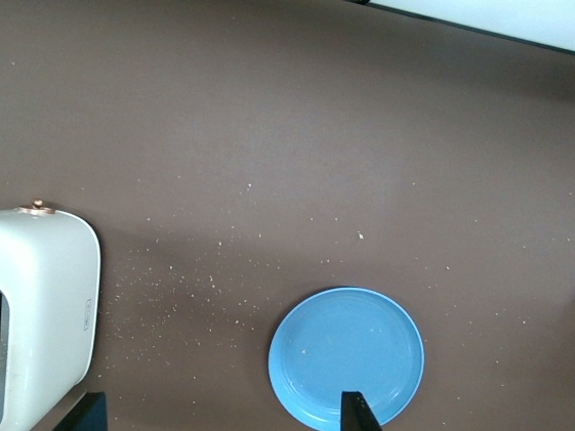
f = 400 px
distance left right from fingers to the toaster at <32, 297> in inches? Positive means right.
-7.3
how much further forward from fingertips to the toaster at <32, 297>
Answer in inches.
7.5
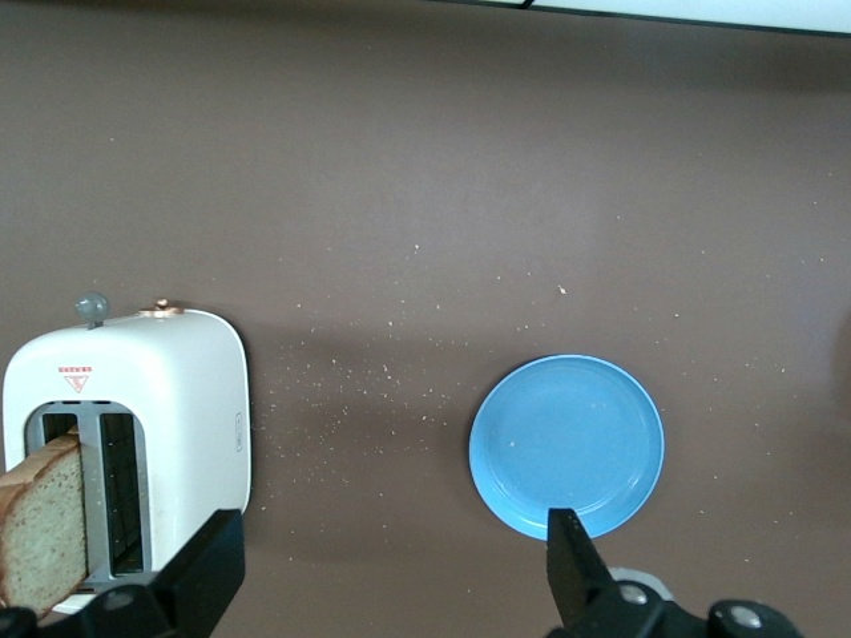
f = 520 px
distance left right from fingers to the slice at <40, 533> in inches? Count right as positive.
-9.8
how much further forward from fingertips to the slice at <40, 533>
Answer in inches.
6.6
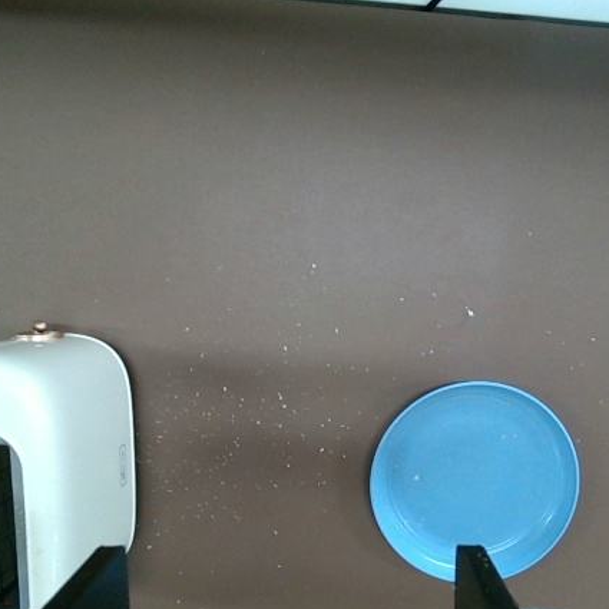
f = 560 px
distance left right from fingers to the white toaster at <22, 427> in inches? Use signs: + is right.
-7.8
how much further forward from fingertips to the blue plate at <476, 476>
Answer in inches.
14.5
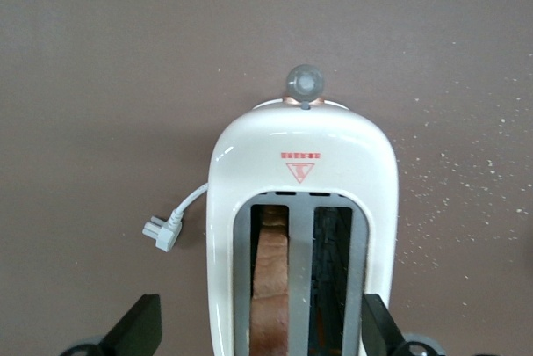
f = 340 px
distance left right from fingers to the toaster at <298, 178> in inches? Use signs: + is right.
0.8
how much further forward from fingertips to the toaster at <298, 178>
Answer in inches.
2.1
